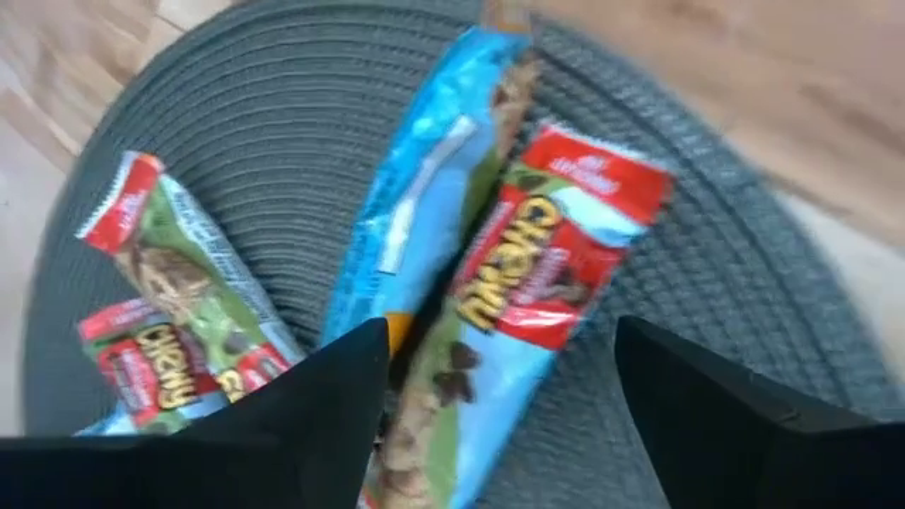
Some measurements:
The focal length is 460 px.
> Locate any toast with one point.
No toast in view, so I can't say.
